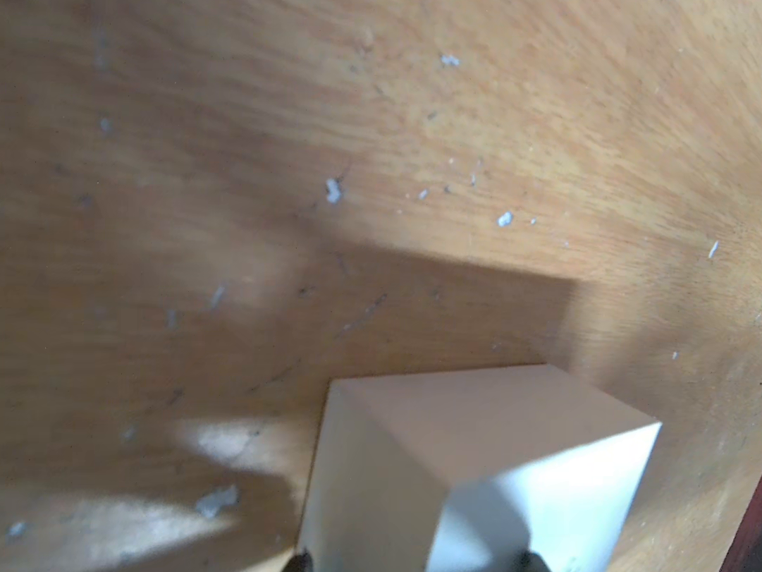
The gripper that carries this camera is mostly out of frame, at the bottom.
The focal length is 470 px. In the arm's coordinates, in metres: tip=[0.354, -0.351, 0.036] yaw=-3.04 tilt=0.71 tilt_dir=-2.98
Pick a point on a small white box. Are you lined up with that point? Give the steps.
Small white box: at (470, 468)
Spot straight below the gripper: (396, 571)
Offset right in the image ≈ 0.006 m
Offset up in the image ≈ 0.030 m
Image right, in the arm's axes = (cos(yaw), sin(yaw)) = (cos(-3.04), sin(-3.04)) = (-0.995, -0.101)
Image up, in the arm's axes = (-sin(yaw), cos(yaw)) = (0.101, -0.995)
Move = offset right * image right + offset up * image up = 0.006 * (-0.995, -0.101) + 0.030 * (0.101, -0.995) = (-0.003, -0.030) m
New position = tip + move = (0.354, -0.351) + (-0.003, -0.030) = (0.351, -0.381) m
Length of the move = sqrt((-0.003)^2 + (-0.030)^2) = 0.030 m
Lined up (within 0.02 m)? 0.030 >= 0.02, so no
